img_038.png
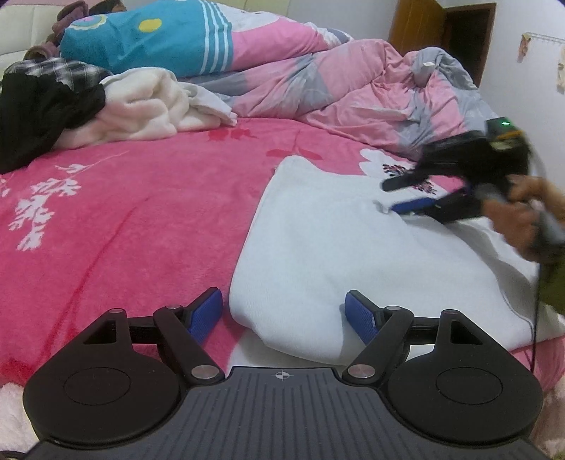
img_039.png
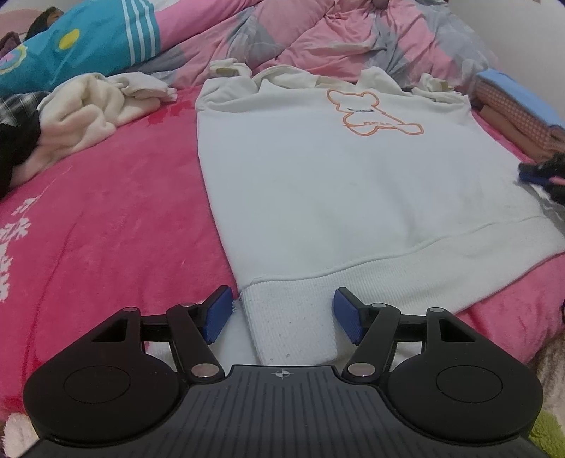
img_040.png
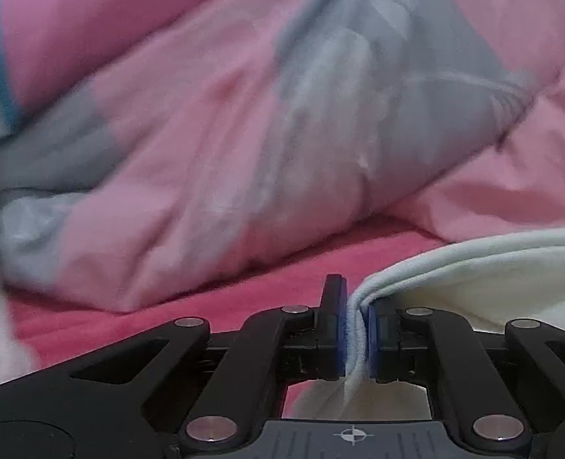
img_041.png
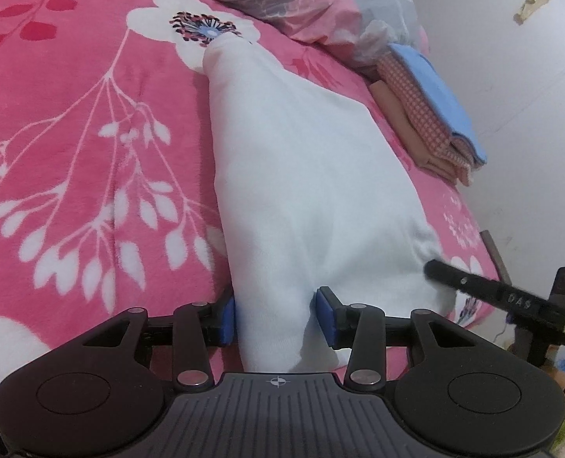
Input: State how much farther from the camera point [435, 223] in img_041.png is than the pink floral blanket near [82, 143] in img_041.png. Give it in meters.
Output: ~0.263 metres
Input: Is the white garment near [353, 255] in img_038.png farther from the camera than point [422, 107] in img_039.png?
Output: nope
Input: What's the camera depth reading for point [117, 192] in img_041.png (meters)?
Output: ~0.140 metres
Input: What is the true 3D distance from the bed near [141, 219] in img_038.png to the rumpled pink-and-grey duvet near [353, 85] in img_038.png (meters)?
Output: ~0.715 metres
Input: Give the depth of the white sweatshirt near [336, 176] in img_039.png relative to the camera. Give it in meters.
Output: ~0.243 metres
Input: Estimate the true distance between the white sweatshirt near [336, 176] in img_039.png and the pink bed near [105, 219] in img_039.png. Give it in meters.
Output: ~0.218 metres
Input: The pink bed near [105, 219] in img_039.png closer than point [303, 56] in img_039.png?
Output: yep
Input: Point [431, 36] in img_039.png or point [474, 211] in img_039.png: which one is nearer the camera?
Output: point [474, 211] in img_039.png
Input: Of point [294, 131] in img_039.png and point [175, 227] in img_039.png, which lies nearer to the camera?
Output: point [175, 227] in img_039.png
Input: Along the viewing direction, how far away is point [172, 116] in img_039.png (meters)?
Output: ~0.387 metres
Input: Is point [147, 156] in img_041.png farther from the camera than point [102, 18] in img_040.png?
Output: nope
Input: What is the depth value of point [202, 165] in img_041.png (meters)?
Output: ~0.197 metres
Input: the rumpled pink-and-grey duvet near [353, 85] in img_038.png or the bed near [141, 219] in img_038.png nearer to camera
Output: the bed
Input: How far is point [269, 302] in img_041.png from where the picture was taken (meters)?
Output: ~0.127 metres
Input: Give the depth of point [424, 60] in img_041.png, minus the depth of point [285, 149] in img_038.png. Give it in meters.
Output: 0.103 metres
